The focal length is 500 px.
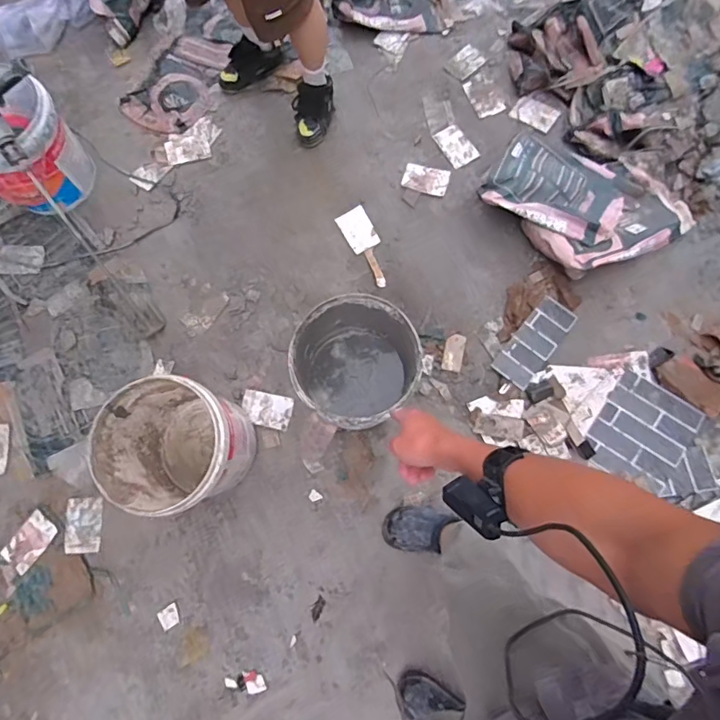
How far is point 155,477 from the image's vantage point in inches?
54.13

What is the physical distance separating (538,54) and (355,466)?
149.1 centimetres

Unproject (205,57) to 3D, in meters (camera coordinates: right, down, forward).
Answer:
(-0.562, -1.100, 1.771)

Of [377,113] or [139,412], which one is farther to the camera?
[377,113]

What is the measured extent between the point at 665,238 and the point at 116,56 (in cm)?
201.2

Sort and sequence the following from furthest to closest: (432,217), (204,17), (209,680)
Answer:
1. (204,17)
2. (432,217)
3. (209,680)

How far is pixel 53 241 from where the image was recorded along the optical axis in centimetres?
163.0

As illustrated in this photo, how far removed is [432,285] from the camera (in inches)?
61.15

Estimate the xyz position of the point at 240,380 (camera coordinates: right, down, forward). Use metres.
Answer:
(-0.363, 0.059, 1.508)

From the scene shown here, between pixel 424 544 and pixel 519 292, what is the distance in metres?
0.796

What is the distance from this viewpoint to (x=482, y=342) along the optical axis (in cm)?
150.7

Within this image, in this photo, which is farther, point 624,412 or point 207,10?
point 207,10

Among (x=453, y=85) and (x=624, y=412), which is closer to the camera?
(x=624, y=412)

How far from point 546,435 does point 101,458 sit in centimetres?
115.0

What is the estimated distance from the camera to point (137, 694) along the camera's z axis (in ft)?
4.430

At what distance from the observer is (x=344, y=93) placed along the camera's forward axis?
5.608 feet

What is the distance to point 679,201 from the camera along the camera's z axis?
154.3 cm

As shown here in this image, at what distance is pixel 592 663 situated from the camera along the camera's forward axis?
0.481m

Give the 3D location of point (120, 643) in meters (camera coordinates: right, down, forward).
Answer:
(-0.653, 0.771, 1.382)

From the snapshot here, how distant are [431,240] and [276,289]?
523 mm

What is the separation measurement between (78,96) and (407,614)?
203.3 cm

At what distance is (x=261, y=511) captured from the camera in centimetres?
144.2

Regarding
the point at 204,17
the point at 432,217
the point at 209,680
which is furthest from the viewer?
the point at 204,17
